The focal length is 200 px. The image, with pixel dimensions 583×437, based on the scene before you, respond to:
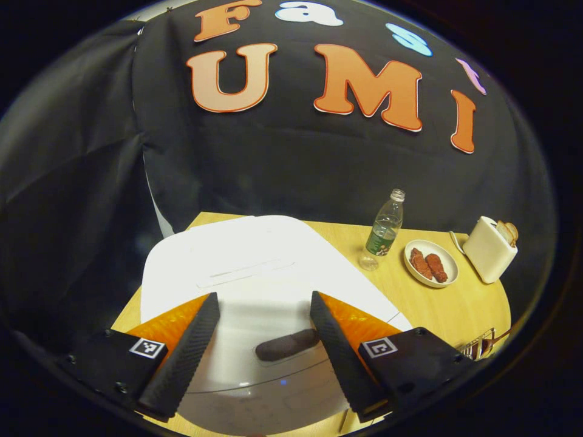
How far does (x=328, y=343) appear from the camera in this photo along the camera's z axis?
0.096m

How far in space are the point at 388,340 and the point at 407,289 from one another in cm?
35.5

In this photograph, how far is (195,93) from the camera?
0.455 m

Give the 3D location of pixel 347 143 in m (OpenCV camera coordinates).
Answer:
(0.171, -0.247, 0.517)

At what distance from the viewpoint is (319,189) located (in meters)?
0.607

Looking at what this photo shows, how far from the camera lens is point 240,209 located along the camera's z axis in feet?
2.242

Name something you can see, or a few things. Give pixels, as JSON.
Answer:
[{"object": "white rice cooker", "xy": [249, 267]}]

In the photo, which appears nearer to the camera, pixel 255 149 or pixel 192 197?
pixel 255 149

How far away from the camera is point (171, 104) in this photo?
1.581 feet

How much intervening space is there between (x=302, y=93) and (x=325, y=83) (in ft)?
0.254

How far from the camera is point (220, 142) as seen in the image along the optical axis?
21.70 inches

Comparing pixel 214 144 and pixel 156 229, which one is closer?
pixel 214 144

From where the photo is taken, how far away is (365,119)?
46.9cm

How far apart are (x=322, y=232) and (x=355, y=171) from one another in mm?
237

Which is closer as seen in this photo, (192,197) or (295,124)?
(295,124)

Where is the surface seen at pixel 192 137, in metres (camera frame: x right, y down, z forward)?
(-0.333, -0.325, 0.555)

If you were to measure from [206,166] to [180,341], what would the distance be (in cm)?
65.1

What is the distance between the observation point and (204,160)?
59.5cm
